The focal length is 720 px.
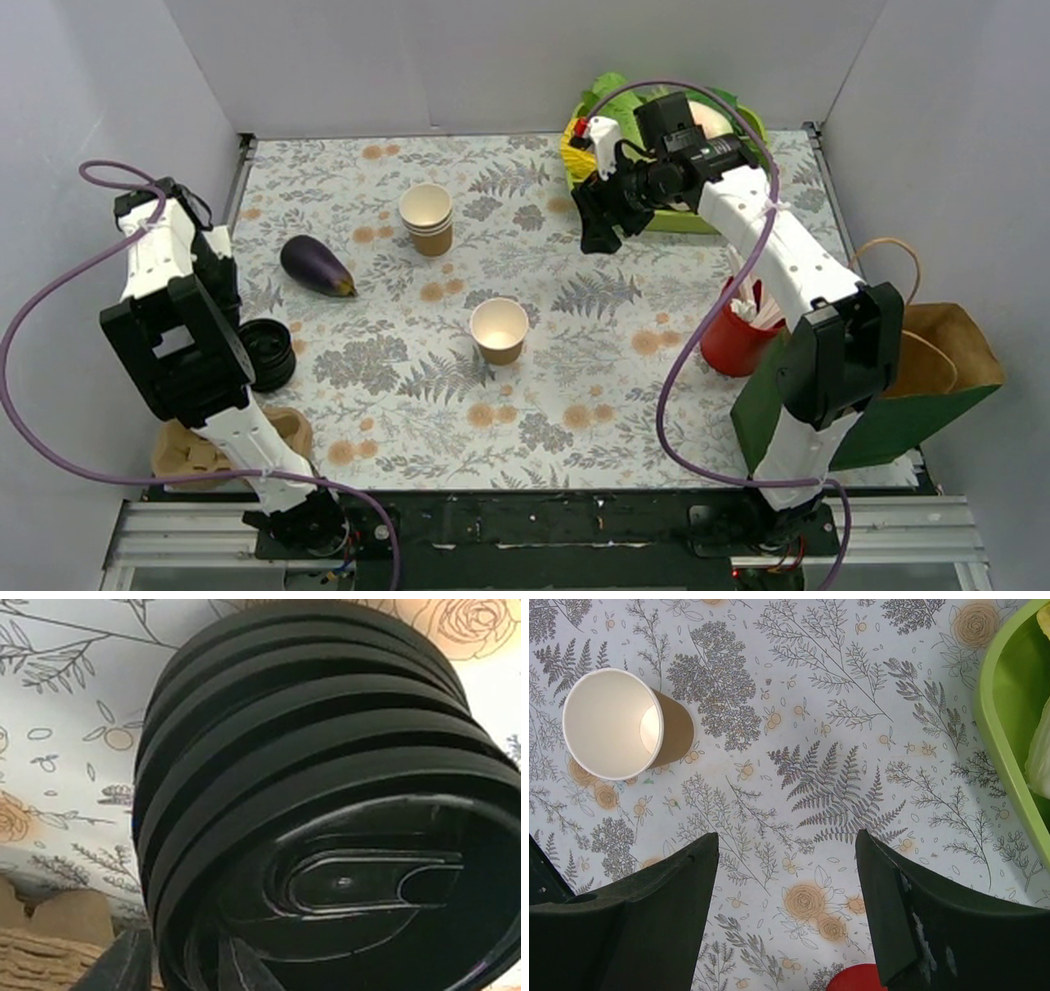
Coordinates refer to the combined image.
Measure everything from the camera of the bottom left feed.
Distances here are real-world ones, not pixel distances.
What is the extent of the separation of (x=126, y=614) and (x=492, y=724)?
4.47 inches

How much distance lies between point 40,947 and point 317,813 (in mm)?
154

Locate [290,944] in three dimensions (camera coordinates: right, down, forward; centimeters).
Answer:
(0.7, 3.5, 16.6)

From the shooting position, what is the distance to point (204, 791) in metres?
0.139

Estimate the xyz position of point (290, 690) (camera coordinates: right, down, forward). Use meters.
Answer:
(0.006, -0.021, 0.147)

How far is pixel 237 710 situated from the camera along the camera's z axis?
6.04 inches

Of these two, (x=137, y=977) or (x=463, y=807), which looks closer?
(x=137, y=977)

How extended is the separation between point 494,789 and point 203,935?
0.062 meters

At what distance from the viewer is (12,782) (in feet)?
0.798

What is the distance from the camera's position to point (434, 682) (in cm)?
16.3

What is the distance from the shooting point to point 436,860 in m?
0.155

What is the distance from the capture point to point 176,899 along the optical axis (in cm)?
13.6

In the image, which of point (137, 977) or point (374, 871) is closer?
point (137, 977)

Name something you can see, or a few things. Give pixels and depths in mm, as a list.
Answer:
- top black lid [387, 902]: 163 mm

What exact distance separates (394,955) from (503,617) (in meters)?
0.094

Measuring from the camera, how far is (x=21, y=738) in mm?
229

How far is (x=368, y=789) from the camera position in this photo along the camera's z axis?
0.416ft

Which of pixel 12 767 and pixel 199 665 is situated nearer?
pixel 199 665
